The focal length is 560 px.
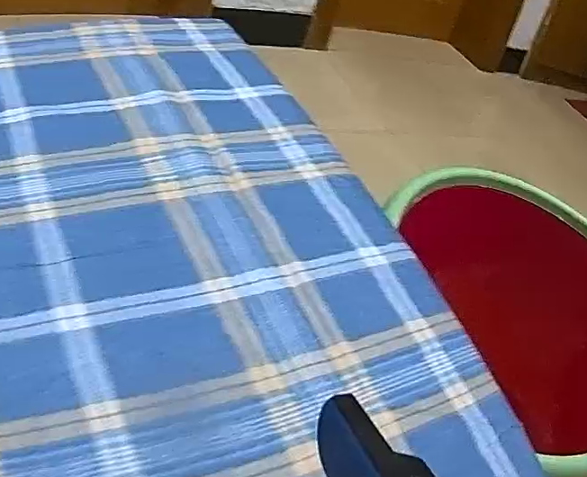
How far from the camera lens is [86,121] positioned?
30.1cm

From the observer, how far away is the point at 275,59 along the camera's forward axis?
1.69 meters

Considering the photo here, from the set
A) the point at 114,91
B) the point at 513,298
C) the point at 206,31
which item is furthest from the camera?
the point at 513,298

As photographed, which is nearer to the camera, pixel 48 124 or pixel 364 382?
pixel 364 382

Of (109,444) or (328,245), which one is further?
(328,245)

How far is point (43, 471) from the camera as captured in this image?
0.537ft

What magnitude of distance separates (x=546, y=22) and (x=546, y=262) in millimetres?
2187

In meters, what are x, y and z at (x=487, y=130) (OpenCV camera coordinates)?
(0.680, -0.361, 1.798)

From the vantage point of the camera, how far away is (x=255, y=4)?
162.2 centimetres

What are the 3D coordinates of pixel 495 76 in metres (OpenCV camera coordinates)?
(0.905, -0.677, 2.220)

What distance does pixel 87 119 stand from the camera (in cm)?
30.3

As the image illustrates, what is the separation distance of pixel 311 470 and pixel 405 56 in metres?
2.04

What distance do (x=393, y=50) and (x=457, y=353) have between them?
1.96 metres

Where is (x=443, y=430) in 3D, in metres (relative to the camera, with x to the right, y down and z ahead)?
(0.069, 0.081, 0.227)

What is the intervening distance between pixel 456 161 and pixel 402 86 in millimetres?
383

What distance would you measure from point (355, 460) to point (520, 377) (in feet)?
1.53

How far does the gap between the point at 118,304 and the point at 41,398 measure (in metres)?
0.05

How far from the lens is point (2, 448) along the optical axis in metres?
0.16

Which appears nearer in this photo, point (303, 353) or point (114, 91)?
point (303, 353)

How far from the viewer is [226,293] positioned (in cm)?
24.4

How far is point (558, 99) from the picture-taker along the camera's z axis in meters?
2.34

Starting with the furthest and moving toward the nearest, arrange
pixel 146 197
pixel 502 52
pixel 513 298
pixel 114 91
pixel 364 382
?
pixel 502 52 → pixel 513 298 → pixel 114 91 → pixel 146 197 → pixel 364 382

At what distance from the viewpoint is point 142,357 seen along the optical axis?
0.21 metres
